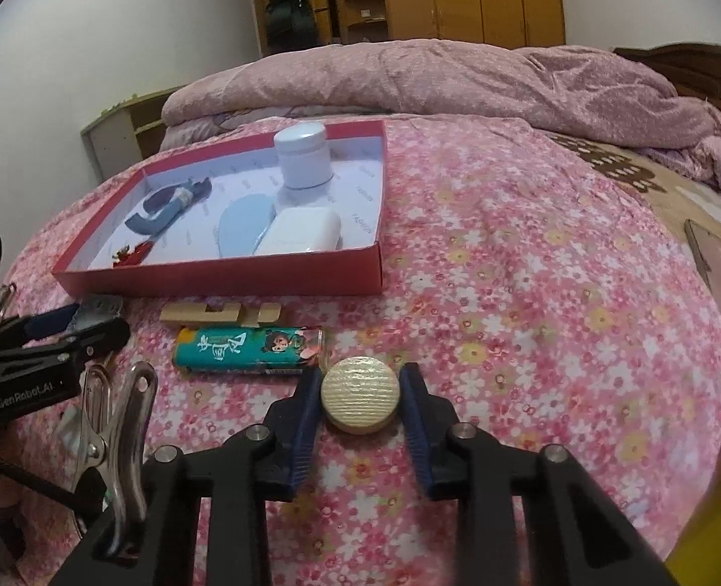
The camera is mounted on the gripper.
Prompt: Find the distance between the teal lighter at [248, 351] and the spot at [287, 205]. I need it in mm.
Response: 127 millimeters

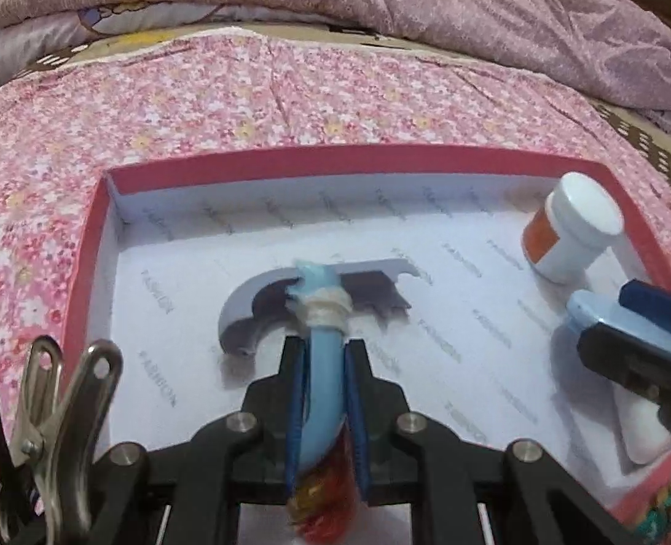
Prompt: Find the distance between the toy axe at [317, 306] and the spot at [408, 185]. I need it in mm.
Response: 85 millimeters

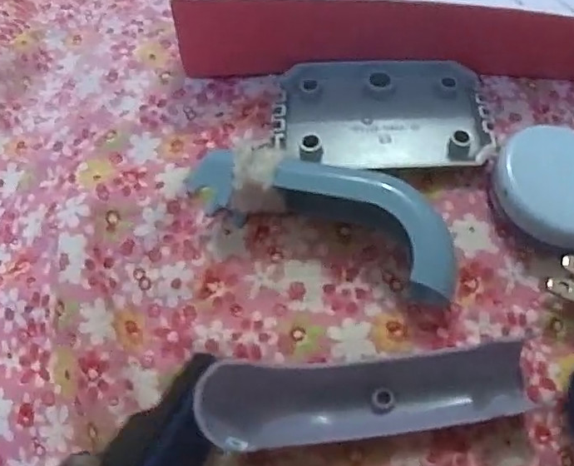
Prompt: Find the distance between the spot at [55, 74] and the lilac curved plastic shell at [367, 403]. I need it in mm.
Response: 172 millimeters

